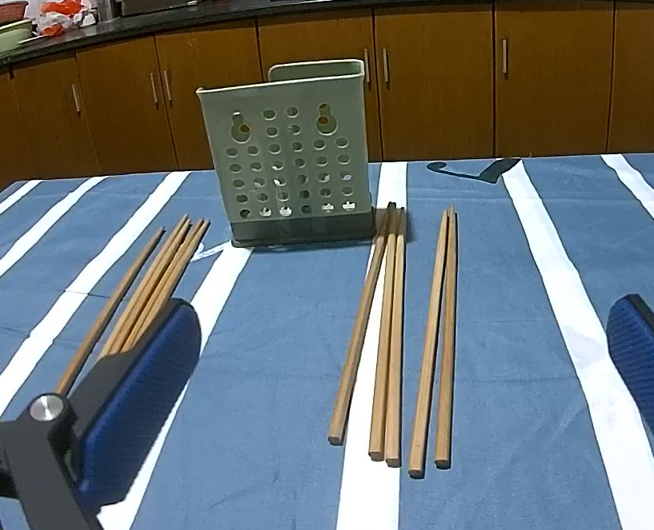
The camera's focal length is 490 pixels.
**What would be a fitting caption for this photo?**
A gripper reaches over a striped tablecloth where chopsticks lie near a perforated holder.

**How far is the spot at pixel x=474, y=21 beyond the spot at pixel x=641, y=436 as seen from the camera?**
43.0in

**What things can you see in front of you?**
I can see wooden chopsticks, a grey-green holder with holes, a blue and white striped tablecloth, brown cabinets with a dark countertop, and my blue-padded gripper fingers.

**How much distance separates the camera from the holder at x=290, y=166?**
15.2in

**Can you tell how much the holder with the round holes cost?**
No, I can't tell its price from the photo.

